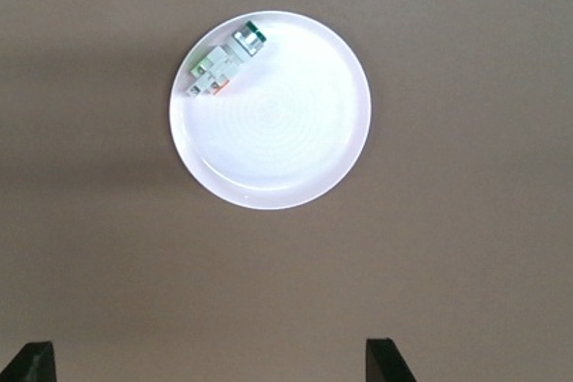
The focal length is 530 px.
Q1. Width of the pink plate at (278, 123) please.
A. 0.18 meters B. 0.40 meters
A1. A.

